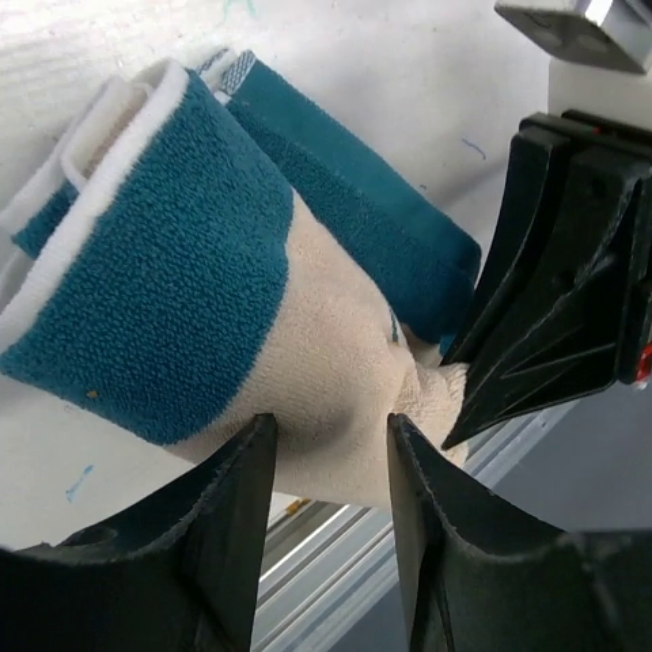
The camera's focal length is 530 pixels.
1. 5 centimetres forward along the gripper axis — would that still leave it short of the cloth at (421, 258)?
yes
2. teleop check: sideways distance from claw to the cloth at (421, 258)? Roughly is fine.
right: 4 centimetres
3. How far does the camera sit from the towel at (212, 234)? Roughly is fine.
13 centimetres
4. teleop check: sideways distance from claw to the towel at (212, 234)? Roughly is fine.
left: 3 centimetres
